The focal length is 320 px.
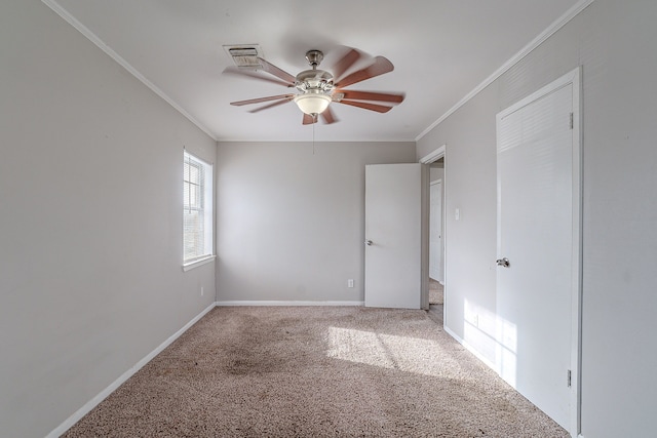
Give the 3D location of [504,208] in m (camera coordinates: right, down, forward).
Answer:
(1.35, -0.08, 2.47)

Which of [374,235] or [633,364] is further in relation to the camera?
[374,235]

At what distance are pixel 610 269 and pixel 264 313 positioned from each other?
12.0 ft

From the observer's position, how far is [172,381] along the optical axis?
2.46 m

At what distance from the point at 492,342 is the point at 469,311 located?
421 millimetres

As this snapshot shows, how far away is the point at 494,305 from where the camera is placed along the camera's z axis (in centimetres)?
263

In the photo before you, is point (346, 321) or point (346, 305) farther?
point (346, 305)

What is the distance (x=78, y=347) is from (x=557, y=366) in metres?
2.94

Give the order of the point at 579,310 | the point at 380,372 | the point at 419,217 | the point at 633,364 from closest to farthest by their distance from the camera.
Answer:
the point at 633,364
the point at 579,310
the point at 380,372
the point at 419,217

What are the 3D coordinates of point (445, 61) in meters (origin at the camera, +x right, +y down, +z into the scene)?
(0.87, -1.18, 2.40)

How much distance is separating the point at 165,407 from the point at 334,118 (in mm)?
3117

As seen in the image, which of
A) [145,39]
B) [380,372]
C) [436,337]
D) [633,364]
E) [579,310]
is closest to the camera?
[633,364]

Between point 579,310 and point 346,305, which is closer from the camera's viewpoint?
point 579,310

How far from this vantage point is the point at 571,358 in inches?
71.9

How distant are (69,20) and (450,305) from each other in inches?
155

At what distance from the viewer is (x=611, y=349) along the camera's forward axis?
1574 millimetres

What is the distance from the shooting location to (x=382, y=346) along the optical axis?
125 inches

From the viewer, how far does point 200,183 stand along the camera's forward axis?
14.3ft

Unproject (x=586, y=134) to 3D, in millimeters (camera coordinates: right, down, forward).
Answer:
(1387, -452, 1723)

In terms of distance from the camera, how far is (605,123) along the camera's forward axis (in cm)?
161

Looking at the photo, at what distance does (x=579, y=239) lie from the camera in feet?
5.77

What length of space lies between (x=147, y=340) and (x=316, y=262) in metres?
2.41

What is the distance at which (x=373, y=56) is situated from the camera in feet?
7.68
